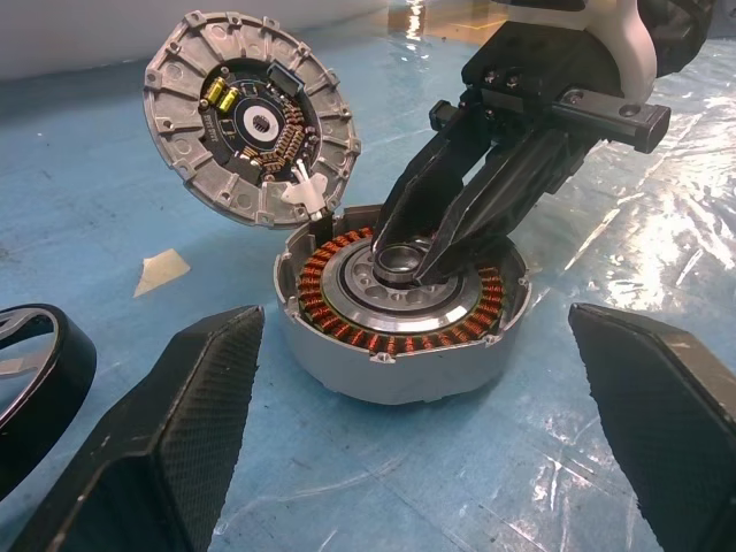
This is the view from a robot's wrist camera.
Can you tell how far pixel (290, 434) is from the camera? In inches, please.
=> I'd say 6.2 in.
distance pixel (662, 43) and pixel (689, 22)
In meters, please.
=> It's about 0.012 m.
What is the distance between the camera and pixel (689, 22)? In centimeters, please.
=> Pixel (689, 22) sits about 16.4 cm away.
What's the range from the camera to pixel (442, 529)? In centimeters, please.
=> It's about 13.2 cm away.
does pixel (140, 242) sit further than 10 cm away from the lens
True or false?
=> true
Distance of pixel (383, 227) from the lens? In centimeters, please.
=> About 17.6 cm.
